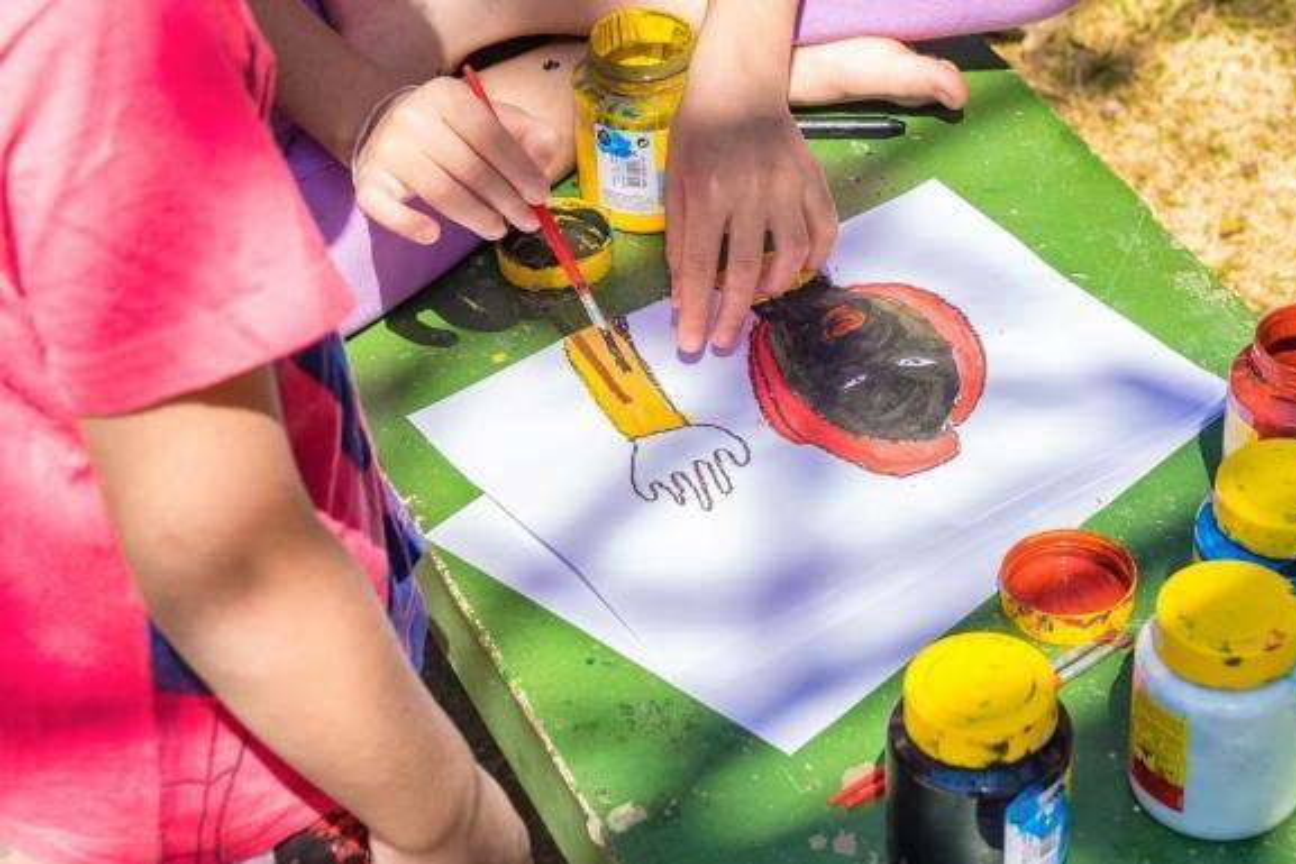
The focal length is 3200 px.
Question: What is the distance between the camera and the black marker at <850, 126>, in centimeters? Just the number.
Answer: 175.2

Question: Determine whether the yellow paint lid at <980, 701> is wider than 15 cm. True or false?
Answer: false

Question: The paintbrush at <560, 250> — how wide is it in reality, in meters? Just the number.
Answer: 0.008

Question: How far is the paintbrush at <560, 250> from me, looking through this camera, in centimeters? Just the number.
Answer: 160.9

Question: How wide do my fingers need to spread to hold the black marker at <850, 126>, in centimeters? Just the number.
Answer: 1.1

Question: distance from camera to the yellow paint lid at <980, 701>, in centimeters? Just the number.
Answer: 125.7

